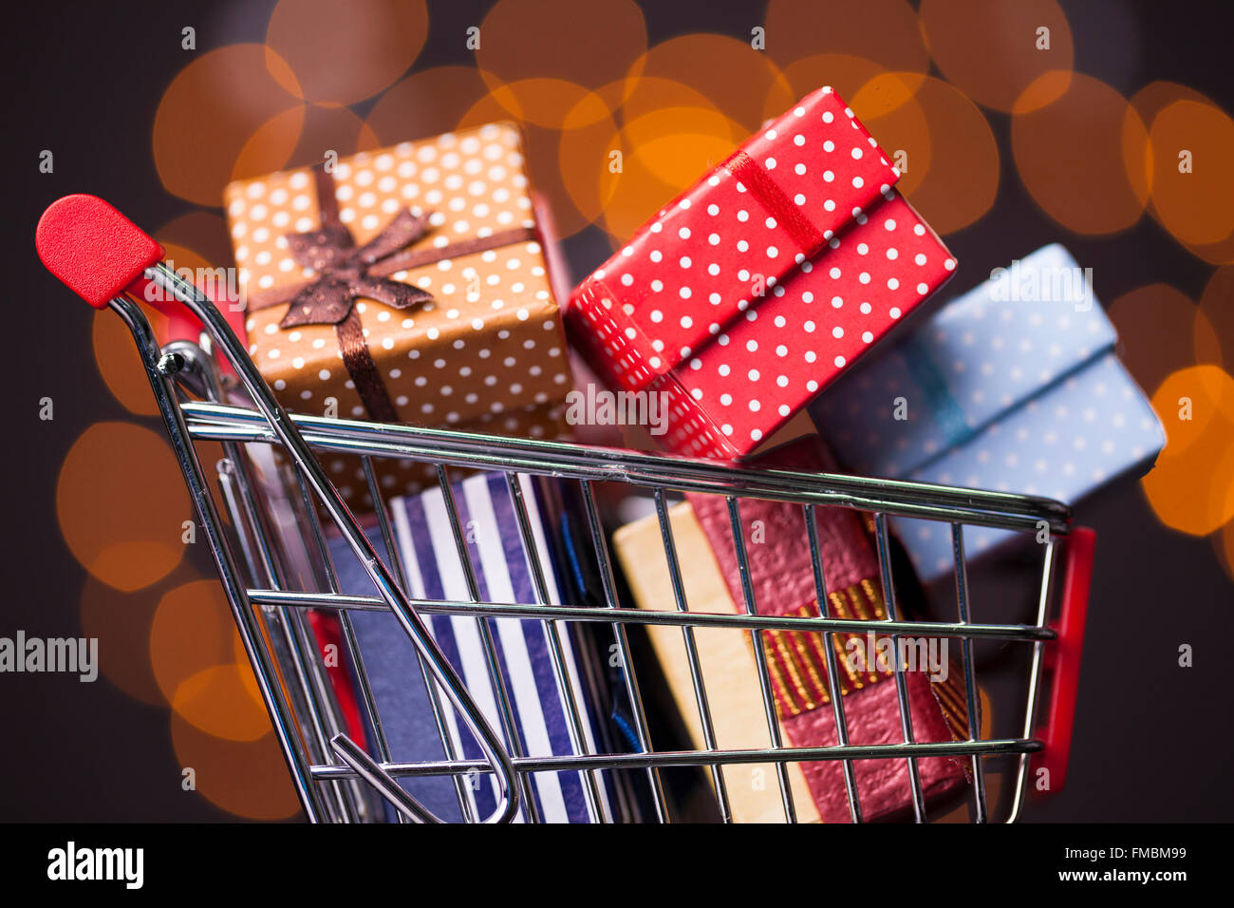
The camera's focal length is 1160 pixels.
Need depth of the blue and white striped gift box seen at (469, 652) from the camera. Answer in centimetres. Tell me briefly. Its depth is about 19.6 cm.
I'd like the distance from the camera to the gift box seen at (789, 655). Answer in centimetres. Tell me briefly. About 19.7 cm.
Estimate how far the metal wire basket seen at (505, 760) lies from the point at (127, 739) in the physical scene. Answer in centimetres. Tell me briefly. About 12.1 cm apart.
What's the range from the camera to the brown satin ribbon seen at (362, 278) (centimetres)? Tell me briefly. It's roughly 18.9 cm from the lens.
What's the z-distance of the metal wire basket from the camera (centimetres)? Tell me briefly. Close to 16.8 cm.
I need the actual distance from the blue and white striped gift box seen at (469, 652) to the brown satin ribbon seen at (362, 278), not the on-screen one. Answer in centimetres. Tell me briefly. The distance is about 6.5 cm.
